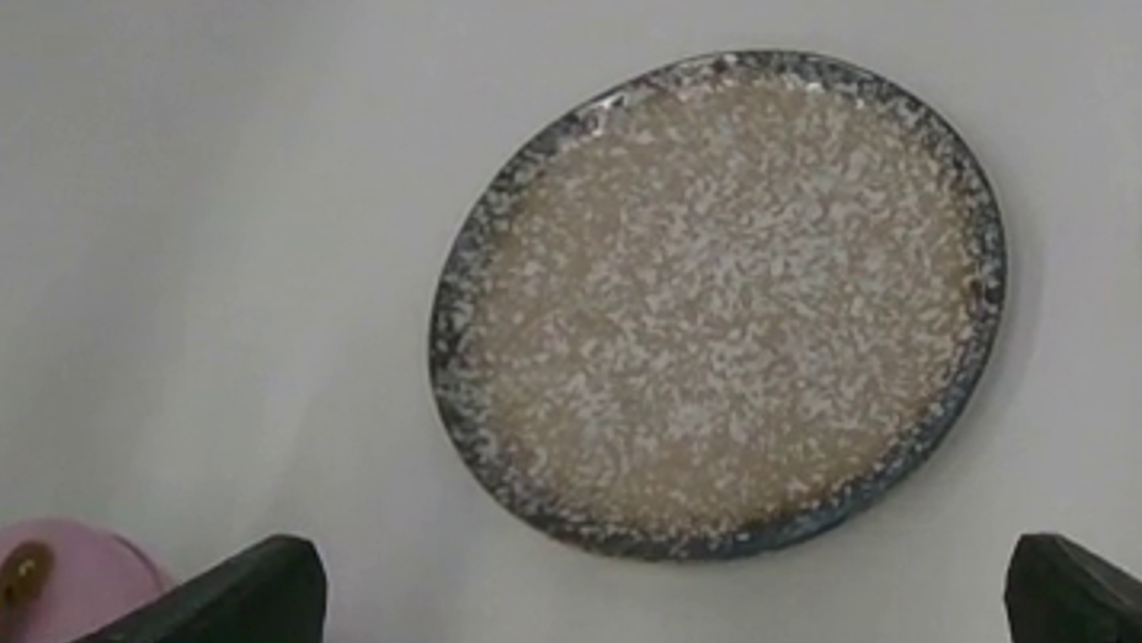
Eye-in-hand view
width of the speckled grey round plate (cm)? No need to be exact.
around 27cm

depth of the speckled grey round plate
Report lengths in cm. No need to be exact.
around 59cm

